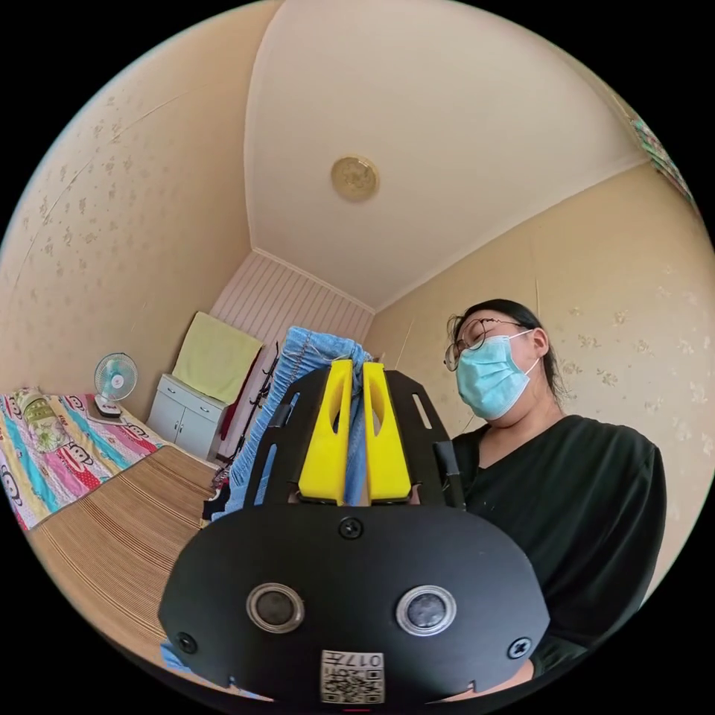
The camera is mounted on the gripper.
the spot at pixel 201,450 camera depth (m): 2.02
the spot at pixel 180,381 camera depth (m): 2.08
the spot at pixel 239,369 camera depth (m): 2.50
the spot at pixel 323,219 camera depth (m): 2.14
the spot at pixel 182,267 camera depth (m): 1.57
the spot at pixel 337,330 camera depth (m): 3.51
